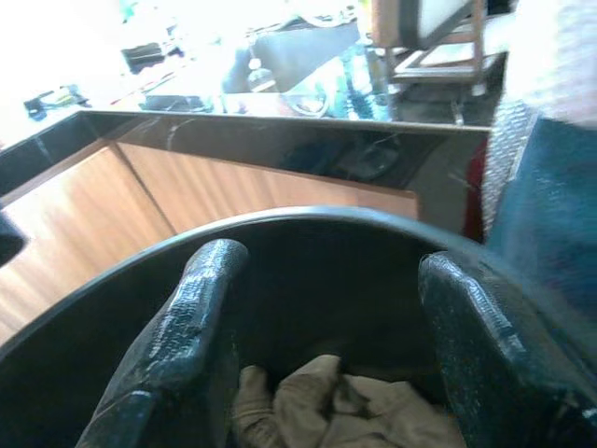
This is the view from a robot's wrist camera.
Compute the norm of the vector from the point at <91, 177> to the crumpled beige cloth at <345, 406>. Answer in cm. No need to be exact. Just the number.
111
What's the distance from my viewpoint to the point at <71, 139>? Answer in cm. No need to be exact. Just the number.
107
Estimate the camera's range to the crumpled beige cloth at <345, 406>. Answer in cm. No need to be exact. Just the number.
26
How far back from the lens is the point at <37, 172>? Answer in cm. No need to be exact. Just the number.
103
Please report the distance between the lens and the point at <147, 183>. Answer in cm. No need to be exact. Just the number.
109
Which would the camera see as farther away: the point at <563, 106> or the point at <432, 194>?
point at <432, 194>
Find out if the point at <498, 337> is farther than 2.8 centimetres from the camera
Yes.
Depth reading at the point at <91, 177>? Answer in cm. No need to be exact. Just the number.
112
